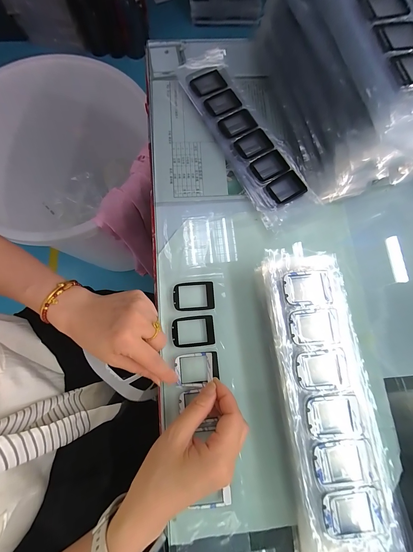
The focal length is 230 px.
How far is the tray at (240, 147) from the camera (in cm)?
34.4
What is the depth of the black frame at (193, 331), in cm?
28.7
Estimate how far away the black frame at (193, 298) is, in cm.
29.7
